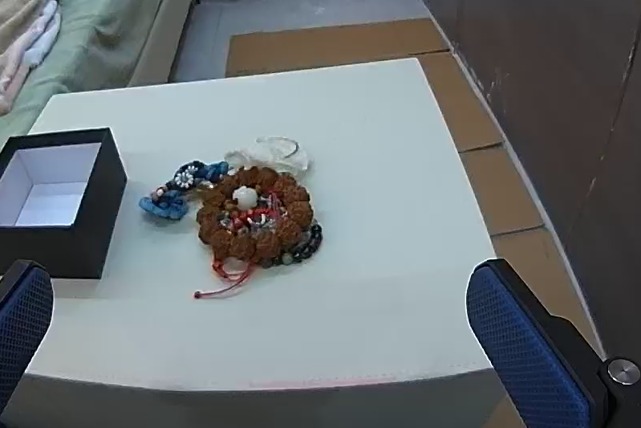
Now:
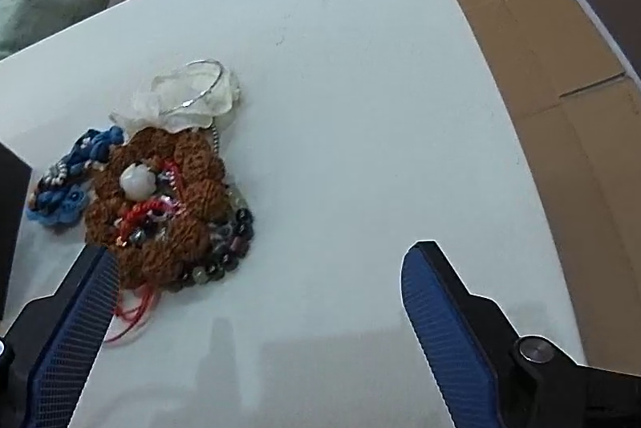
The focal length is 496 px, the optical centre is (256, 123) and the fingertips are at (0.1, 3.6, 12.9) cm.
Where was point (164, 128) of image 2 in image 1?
[271, 169]
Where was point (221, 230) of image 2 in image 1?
[304, 233]
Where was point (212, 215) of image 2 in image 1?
[304, 223]
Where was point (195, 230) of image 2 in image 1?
[295, 228]
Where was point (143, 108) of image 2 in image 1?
[255, 153]
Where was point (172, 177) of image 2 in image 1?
[269, 199]
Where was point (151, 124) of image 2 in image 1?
[261, 164]
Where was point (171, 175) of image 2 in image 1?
[269, 198]
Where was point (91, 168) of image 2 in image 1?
[203, 184]
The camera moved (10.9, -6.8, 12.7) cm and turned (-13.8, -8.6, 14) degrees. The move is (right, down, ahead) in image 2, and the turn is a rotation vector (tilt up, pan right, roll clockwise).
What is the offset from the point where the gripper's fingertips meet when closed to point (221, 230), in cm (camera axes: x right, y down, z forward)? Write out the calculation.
Match in image 1: (304, 233)
Lens distortion: small
Without the rotation = (304, 233) rotated by (13.8, 8.6, -14) degrees = (390, 90)
Disparity in x = 390 - 221 = 169 px
Pixels from centre = 390 - 256 = 134 px
Depth = (focal length * move right - pixels from centre * move ahead) / disparity = (496 * 10.9 - 134 * 12.7) / 169 = (5406.4 - 1701.8) / 169 = 3704.6 / 169 = 21.9 cm
Right of the camera = (x - centre x) * depth / focal length = (221 - 256) * 21.9 / 496 = -1.5 cm
Down from the camera = (y - centre y) * depth / focal length = (230 - 123) * 21.9 / 496 = 4.7 cm
From the fingertips = (right, down, depth) - fingertips = (-1.5, 4.7, 21.9) - (0.1, 3.6, 12.9) = (-1.6, 1.1, 9.0) cm
Between the fingers? no
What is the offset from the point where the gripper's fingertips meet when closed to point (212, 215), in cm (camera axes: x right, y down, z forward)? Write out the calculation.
Match in image 1: (304, 223)
Lens distortion: small
Without the rotation = (304, 223) rotated by (13.8, 8.6, -14) degrees = (388, 80)
Disparity in x = 388 - 212 = 176 px
Pixels from centre = 388 - 256 = 132 px
Depth = (focal length * move right - pixels from centre * move ahead) / disparity = (496 * 10.9 - 132 * 12.7) / 176 = (5406.4 - 1676.4) / 176 = 3730 / 176 = 21.2 cm
Right of the camera = (x - centre x) * depth / focal length = (212 - 256) * 21.2 / 496 = -1.9 cm
Down from the camera = (y - centre y) * depth / focal length = (215 - 123) * 21.2 / 496 = 3.9 cm
From the fingertips = (right, down, depth) - fingertips = (-1.9, 3.9, 21.2) - (0.1, 3.6, 12.9) = (-2.0, 0.3, 8.3) cm
Between the fingers? no
